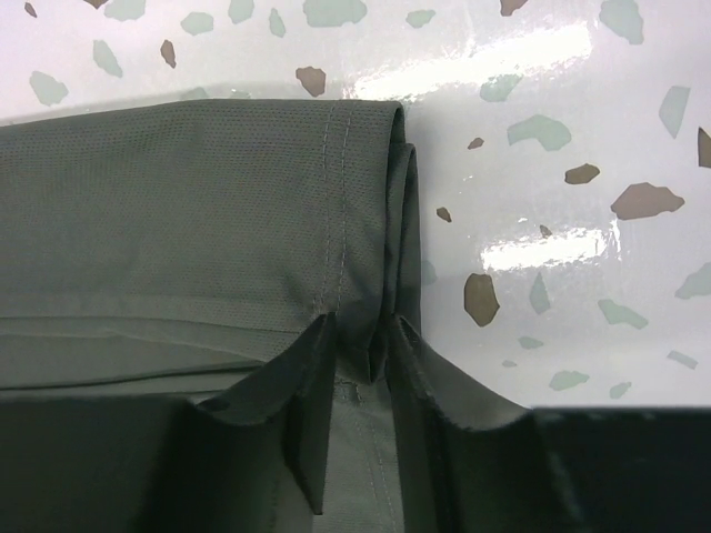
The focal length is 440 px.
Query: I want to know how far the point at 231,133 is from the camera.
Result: Somewhere near 14.2 centimetres.
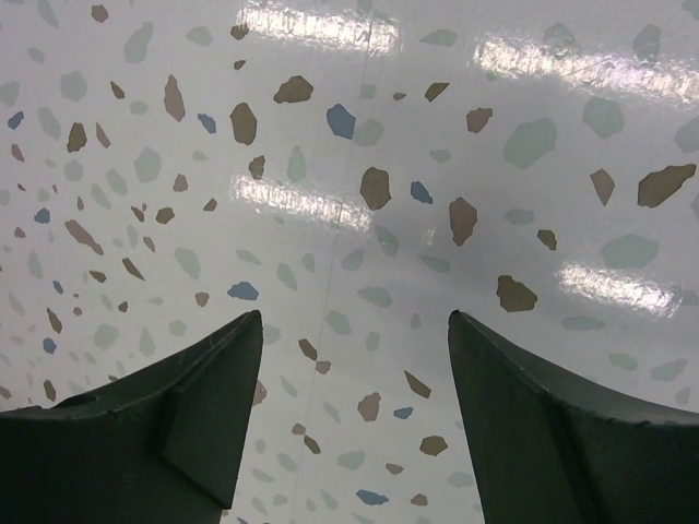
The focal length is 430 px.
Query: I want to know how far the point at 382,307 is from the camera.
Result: Somewhere near 21.2 centimetres.
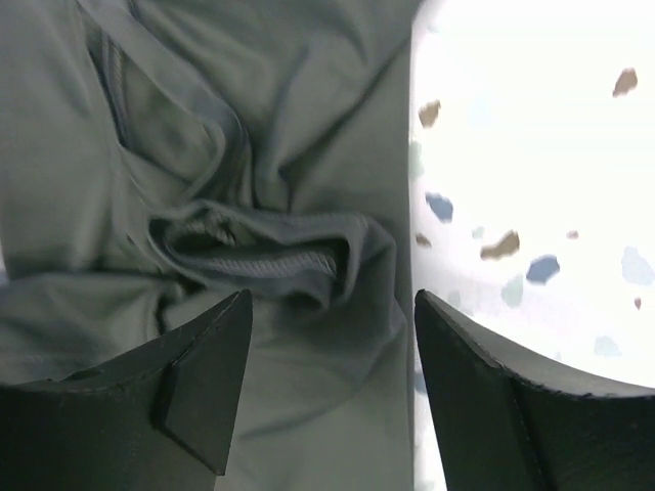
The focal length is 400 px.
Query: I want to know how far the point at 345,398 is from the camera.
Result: Somewhere near 20.0 centimetres.
